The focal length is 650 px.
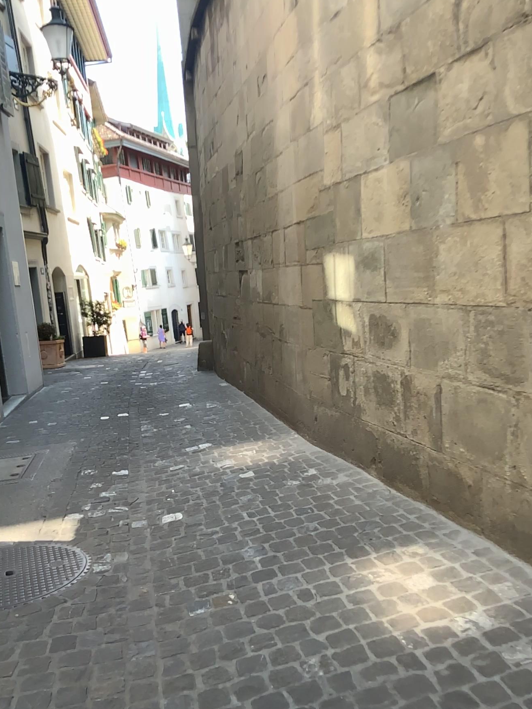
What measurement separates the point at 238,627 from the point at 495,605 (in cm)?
92

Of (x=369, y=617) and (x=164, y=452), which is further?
(x=164, y=452)

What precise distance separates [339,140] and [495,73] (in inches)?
55.4

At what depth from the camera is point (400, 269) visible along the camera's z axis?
330 centimetres

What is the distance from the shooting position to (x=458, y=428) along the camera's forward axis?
2.96m

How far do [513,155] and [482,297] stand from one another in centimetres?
57

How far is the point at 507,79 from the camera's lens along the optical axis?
2.43 meters

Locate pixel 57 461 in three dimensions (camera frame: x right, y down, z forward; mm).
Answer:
(-1551, 800, 4864)

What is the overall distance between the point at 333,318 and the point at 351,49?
5.08 feet

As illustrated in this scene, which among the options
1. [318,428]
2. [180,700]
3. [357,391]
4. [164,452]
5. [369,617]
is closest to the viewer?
[180,700]

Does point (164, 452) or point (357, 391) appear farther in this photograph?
point (164, 452)

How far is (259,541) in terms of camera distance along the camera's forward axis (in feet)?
10.1

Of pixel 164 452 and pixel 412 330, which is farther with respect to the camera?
pixel 164 452

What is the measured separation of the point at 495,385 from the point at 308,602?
1145 mm

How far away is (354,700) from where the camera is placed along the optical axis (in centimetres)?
192

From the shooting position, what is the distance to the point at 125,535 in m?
3.38

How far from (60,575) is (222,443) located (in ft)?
6.89

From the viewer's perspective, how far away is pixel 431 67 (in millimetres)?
2884

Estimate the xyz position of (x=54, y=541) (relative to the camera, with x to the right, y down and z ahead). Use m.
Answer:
(-1.09, 0.96, 3.36)

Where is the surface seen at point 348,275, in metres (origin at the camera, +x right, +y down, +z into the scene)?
(0.49, -0.47, 3.85)

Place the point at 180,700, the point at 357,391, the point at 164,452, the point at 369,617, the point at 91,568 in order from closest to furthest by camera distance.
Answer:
the point at 180,700, the point at 369,617, the point at 91,568, the point at 357,391, the point at 164,452

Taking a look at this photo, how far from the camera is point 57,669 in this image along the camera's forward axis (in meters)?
2.25

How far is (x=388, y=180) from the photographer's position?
10.9 feet
